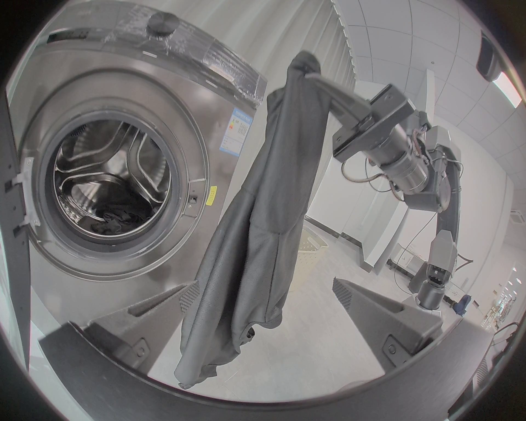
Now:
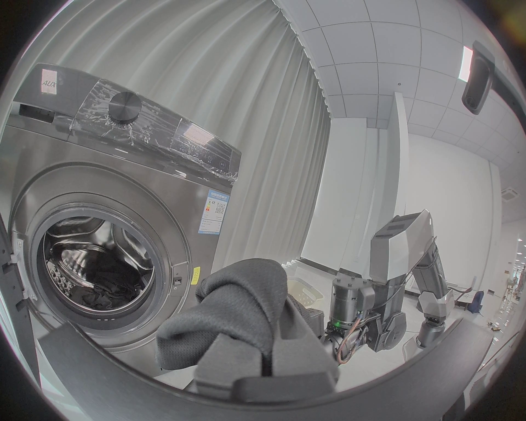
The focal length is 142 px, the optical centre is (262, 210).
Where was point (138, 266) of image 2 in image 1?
[150, 199]
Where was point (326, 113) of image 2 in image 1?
[352, 73]
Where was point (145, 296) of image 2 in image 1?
[157, 217]
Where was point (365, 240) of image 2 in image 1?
[371, 210]
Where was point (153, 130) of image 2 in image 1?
[188, 44]
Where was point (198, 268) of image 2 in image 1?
[215, 187]
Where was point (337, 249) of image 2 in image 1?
[342, 213]
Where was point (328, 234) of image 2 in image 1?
[337, 197]
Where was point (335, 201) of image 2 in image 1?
[349, 165]
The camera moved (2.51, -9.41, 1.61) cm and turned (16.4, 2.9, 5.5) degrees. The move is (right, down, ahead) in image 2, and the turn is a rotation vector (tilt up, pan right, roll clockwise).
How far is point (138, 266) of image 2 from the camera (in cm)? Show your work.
In image 1: (150, 199)
Lens distortion: too large to triangulate
Depth ≈ 44.1 cm
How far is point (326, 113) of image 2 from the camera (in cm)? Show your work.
In image 1: (352, 73)
Lens distortion: too large to triangulate
Depth ≈ 213.3 cm
